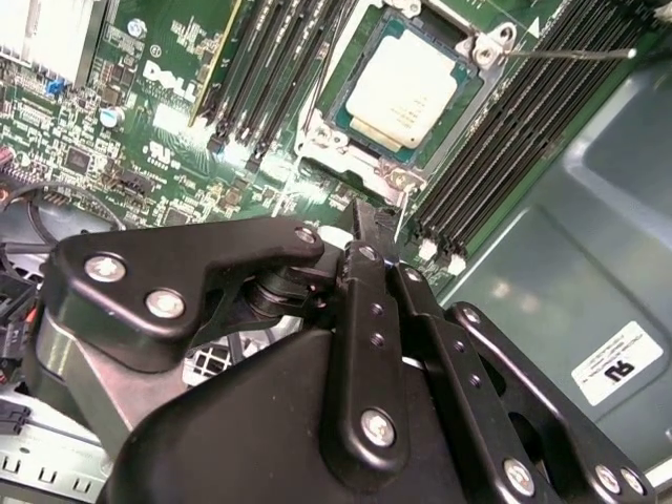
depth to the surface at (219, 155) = 220 millimetres
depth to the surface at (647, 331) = 139 millimetres
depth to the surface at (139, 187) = 228 millimetres
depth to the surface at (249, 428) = 61 millimetres
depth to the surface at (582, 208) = 190 millimetres
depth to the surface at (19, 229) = 235 millimetres
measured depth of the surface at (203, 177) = 226 millimetres
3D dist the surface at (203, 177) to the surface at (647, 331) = 209 millimetres
